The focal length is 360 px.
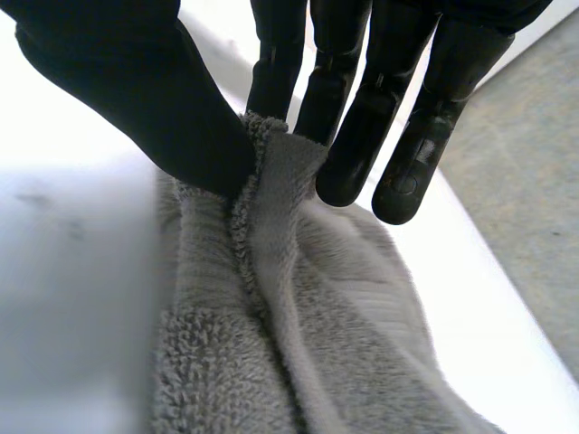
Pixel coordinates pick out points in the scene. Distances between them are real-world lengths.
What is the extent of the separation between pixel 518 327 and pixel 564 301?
128mm

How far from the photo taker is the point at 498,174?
69.4 cm

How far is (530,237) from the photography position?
61.6cm

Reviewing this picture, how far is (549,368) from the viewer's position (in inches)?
18.60

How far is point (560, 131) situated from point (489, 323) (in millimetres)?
427

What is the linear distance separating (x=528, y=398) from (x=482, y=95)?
0.637 metres

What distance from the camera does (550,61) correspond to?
2.256 ft

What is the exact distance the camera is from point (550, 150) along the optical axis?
636 mm

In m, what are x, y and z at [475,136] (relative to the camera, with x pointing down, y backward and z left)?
(-0.167, -0.758, -0.405)

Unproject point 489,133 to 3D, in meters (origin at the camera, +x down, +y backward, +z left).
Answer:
(-0.168, -0.736, -0.423)

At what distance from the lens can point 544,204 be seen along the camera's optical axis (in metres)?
0.617

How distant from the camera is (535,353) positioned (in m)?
0.472

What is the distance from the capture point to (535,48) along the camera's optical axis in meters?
0.720

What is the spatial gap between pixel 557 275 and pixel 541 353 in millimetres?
151

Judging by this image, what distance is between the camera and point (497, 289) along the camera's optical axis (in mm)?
538

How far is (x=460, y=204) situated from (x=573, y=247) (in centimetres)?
20.2

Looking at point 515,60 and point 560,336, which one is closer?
point 560,336

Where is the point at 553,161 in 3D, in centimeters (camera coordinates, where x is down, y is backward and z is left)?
(-9.4, -62.8, -47.5)

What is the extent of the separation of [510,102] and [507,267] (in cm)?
34.4
